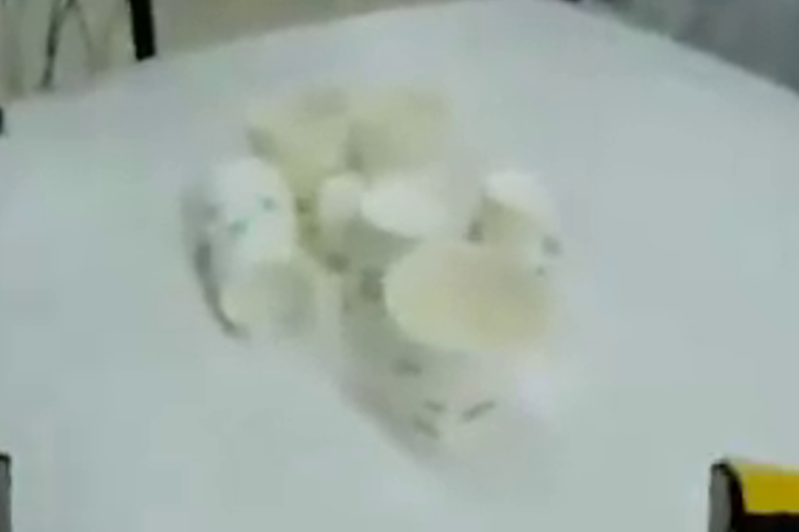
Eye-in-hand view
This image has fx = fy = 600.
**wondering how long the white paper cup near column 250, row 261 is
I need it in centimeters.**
The estimated length of the white paper cup near column 250, row 261 is 10.6 cm.

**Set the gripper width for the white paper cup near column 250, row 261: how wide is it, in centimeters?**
The estimated width of the white paper cup near column 250, row 261 is 5.9 cm.

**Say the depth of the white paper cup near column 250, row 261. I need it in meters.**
Relative to the camera, the white paper cup near column 250, row 261 sits at a depth of 0.321 m.

